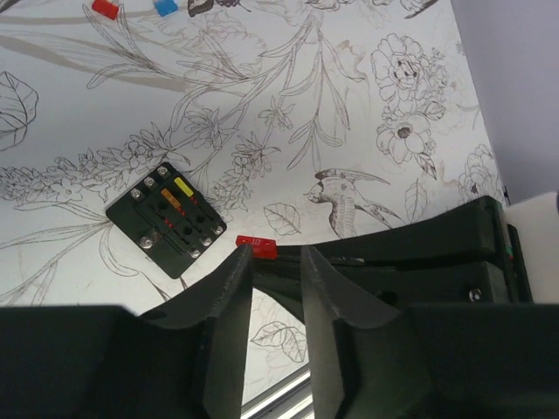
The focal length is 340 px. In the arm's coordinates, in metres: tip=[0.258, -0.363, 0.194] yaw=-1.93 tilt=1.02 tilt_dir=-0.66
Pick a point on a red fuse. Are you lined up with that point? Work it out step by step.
Red fuse: at (265, 249)
Spot straight below the gripper: (189, 244)
Offset right in the picture ≈ 0.005 m
Offset up in the picture ≈ 0.001 m
Picture right, in the arm's axes = (cos(yaw), sin(yaw)) = (cos(-1.93), sin(-1.93)) = (-0.352, -0.936)
Picture up, in the arm's axes = (-sin(yaw), cos(yaw)) = (0.936, -0.352)
Move = offset right × picture right + offset up × picture up = 0.005 × (-0.352, -0.936) + 0.001 × (0.936, -0.352) = (-0.001, -0.005) m
Target = tip + move = (0.258, -0.363) + (-0.001, -0.005) = (0.257, -0.368) m
Length of the move = √((-0.001)² + (-0.005)²) = 0.005 m
Lined up (within 0.02 m)? 0.005 < 0.02, so yes
